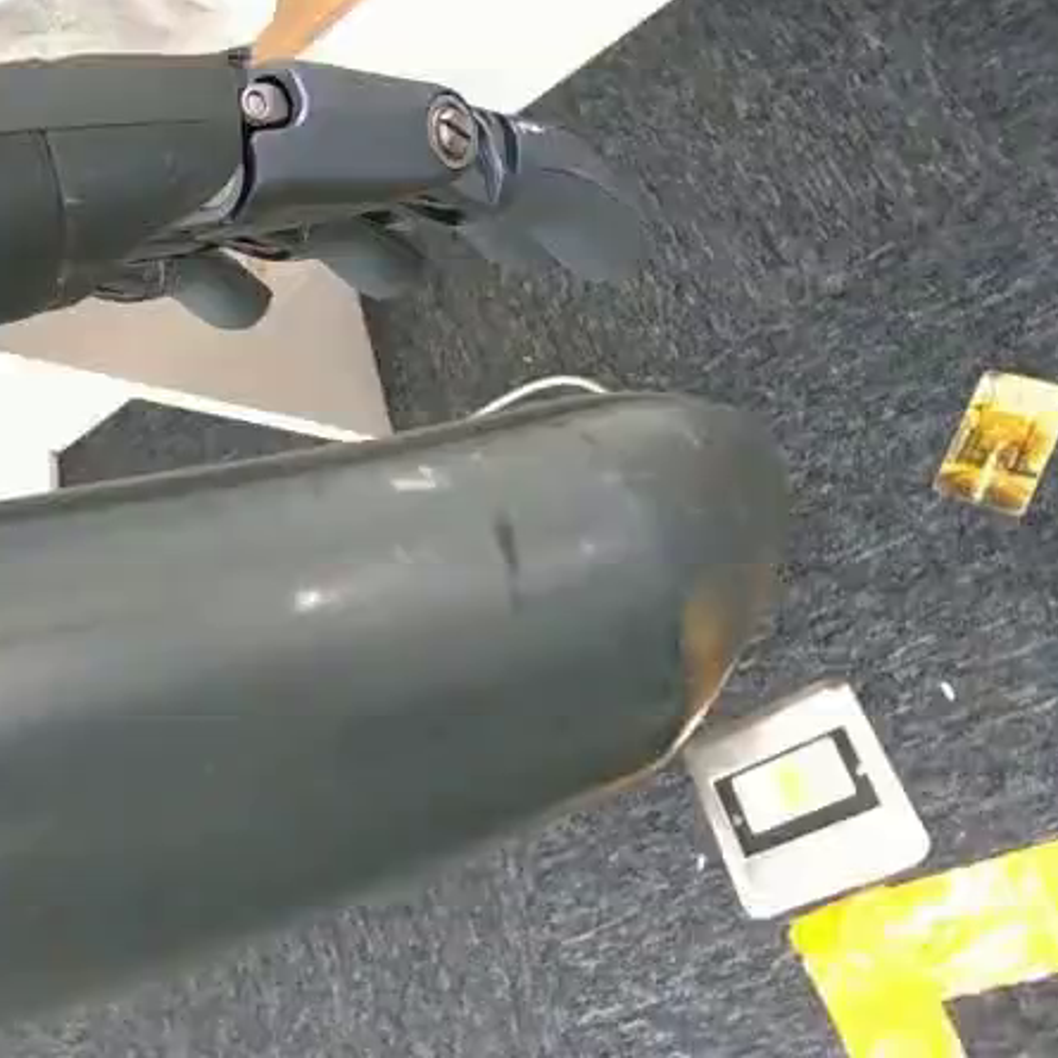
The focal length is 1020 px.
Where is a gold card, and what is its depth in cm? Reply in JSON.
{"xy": [1004, 441], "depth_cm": 61.5}
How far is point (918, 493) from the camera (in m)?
0.632
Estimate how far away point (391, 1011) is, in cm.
74.0
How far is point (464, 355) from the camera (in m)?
0.874
